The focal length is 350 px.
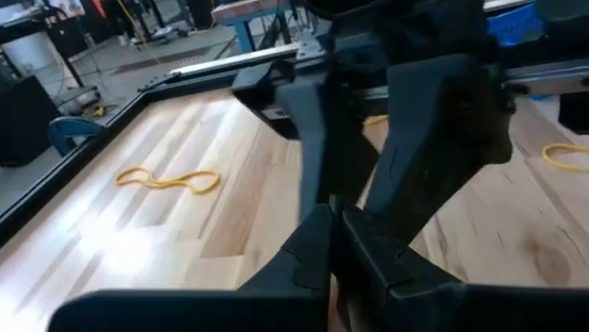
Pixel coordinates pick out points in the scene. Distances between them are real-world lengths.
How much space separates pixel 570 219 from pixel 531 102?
0.526 feet

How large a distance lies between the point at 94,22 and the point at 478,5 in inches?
232.03

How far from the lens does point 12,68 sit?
334.1 cm

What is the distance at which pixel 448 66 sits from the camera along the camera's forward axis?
4.22 inches

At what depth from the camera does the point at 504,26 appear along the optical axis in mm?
388

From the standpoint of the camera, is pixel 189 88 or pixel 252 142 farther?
pixel 189 88

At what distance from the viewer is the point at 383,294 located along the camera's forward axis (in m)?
0.060

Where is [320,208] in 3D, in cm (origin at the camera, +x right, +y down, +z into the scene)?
(0.8, 1.2, 10.1)

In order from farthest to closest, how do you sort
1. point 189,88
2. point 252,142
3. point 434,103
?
point 189,88, point 252,142, point 434,103

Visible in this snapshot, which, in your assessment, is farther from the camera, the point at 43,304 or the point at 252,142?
the point at 252,142

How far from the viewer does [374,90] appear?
0.156 m

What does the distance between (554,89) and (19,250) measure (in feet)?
1.448

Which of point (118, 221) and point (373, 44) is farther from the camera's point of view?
point (118, 221)

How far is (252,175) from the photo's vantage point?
35.2 centimetres

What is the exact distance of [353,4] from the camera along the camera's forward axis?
0.143 metres

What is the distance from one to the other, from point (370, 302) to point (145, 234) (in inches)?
11.47

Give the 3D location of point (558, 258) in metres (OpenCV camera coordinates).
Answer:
(0.155, 0.054, 0.196)

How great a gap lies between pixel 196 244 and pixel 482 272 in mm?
211

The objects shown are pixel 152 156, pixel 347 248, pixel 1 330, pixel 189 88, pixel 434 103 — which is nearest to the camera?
pixel 347 248

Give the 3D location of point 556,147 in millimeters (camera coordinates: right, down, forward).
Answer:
(212, -15, 270)

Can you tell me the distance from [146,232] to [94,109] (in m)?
3.909

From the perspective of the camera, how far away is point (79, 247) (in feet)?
1.062

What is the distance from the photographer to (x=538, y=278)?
19.0 centimetres
